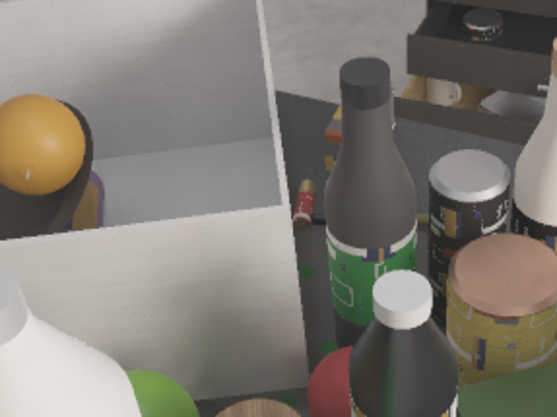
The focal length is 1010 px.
Find which of the surface at (99, 187) and the surface at (472, 404) lies farther from the camera. Format: JSON Answer: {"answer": "surface at (99, 187)"}
For this image, determine the depth of the bottle seen at (365, 200). (Unit: millimetres) Format: JSON Answer: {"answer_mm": 634}
Between the surface at (462, 266) and the surface at (185, 119), what's closest to the camera? Format: JSON Answer: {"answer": "surface at (462, 266)"}
Next, the distance between the bottle seen at (365, 200) and the surface at (99, 187). (Unit: millimetres) Format: JSON Answer: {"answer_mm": 294}
